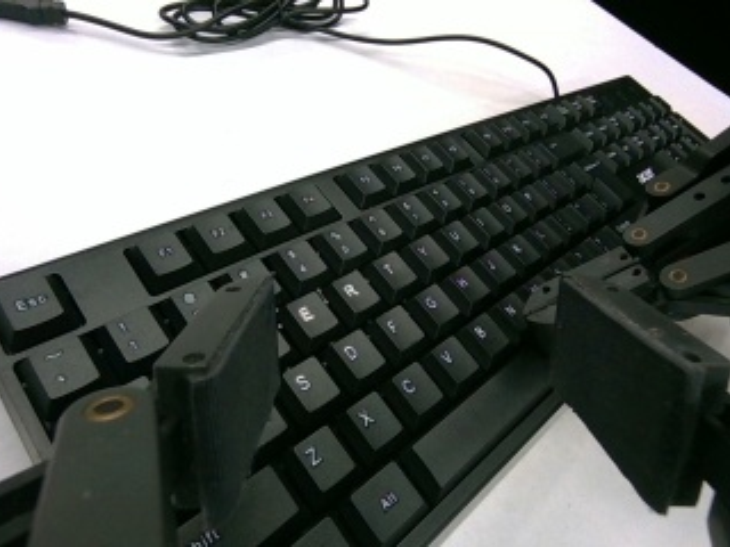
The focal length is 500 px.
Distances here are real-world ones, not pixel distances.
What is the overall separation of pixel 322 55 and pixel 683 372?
11.08 inches

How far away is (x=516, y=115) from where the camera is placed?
282 mm

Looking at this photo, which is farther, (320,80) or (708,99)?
(708,99)

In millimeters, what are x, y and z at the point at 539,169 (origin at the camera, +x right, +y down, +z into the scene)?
(90, -53, 252)

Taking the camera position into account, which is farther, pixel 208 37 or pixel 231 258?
pixel 208 37

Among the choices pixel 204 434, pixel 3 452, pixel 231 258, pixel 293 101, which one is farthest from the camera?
pixel 293 101

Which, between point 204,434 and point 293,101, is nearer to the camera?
point 204,434

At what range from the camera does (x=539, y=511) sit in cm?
16.5

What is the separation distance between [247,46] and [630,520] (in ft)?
0.948

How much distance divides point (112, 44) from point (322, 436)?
221mm

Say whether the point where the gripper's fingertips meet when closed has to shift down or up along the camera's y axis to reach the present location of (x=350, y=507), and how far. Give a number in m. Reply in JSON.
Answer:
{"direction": "down", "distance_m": 0.055}

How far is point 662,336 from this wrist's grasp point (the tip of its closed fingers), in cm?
5.2

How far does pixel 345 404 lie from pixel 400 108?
195mm

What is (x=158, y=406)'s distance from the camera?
0.068 metres

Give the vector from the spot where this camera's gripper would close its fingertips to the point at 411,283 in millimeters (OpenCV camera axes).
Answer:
(5, -4, 68)

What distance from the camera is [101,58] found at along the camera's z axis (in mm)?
237

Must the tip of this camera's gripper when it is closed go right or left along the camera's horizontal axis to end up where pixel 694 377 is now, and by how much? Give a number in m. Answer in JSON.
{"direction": "right", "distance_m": 0.032}

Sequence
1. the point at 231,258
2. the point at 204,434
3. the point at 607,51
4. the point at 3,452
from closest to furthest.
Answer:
1. the point at 204,434
2. the point at 3,452
3. the point at 231,258
4. the point at 607,51

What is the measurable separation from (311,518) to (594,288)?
3.64 inches

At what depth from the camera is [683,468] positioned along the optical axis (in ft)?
0.226

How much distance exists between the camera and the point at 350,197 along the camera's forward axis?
0.201 meters

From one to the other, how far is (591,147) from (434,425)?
209mm

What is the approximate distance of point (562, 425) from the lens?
18.8 centimetres

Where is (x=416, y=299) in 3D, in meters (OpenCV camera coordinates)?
(0.018, 0.009, 0.177)

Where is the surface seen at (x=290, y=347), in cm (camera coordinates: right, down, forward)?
(-2.2, 2.3, 15.1)

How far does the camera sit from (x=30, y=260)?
165 millimetres

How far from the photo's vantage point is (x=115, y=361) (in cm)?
13.6
